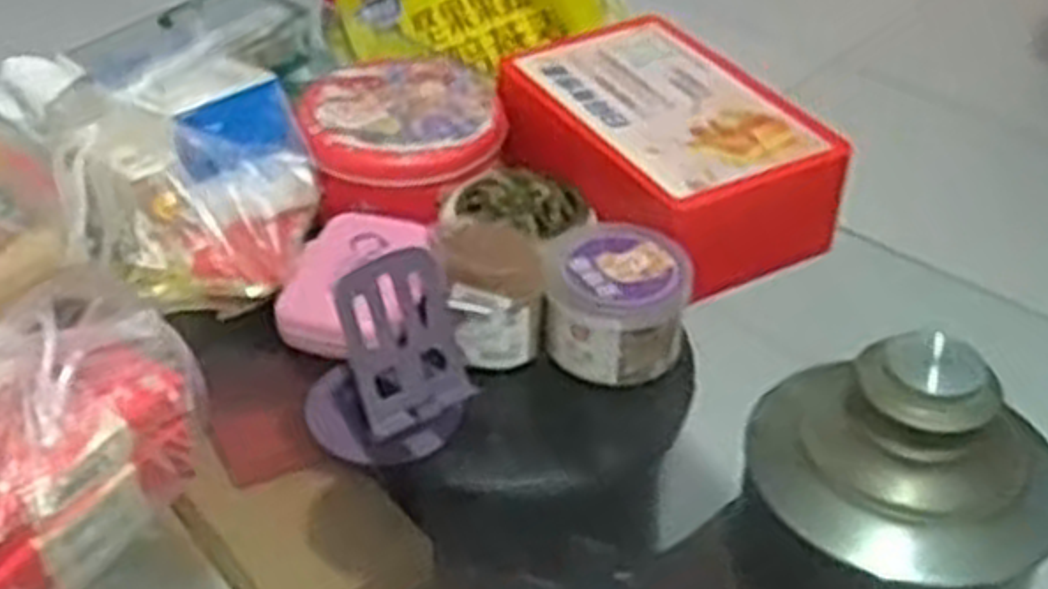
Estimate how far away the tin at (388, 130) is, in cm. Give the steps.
Edges: (298, 126), (507, 126)
True size ≈ 13.5 cm
Size in pixels = 507 − 298 = 209 px
Focal length ≈ 1330 px
Depth = focal length × true size ÷ size in pixels = 1330 × 13.5 ÷ 209 = 85.9 cm
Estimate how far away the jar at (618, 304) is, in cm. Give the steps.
Edges: (616, 222), (616, 388)
True size ≈ 9.3 cm
Size in pixels = 388 − 222 = 166 px
Depth = focal length × true size ÷ size in pixels = 1330 × 9.3 ÷ 166 = 74.5 cm
